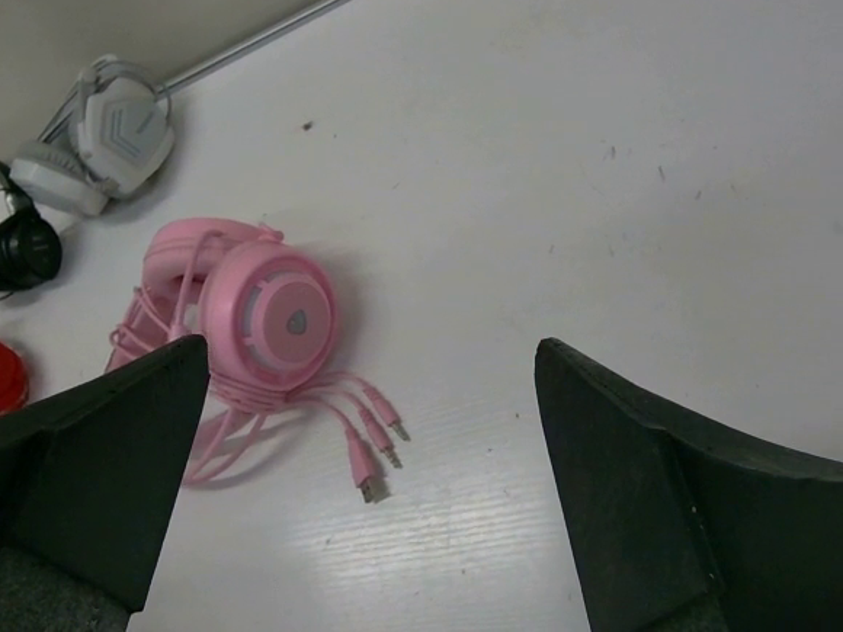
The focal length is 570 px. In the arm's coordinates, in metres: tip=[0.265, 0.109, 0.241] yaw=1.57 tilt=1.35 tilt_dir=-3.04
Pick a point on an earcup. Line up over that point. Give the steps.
Earcup: pixel (269, 323)
Going straight down, the gripper lands at: (555, 467)
Offset right in the image ≈ -0.152 m
Offset up in the image ≈ 0.087 m
Image right, in the arm's axes = (cos(yaw), sin(yaw)) = (cos(1.57), sin(1.57)) = (0.001, 1.000)
Image up, in the arm's axes = (-sin(yaw), cos(yaw)) = (-1.000, 0.001)
Move = offset right * image right + offset up * image up = -0.152 * (0.001, 1.000) + 0.087 * (-1.000, 0.001) = (-0.087, -0.152) m
New position = tip + move = (0.265, 0.109) + (-0.087, -0.152) = (0.178, -0.043) m
Distance to move = sqrt((-0.087)^2 + (-0.152)^2) = 0.175 m
Lined up before moving (within 0.02 m)? 0.175 >= 0.02, so no
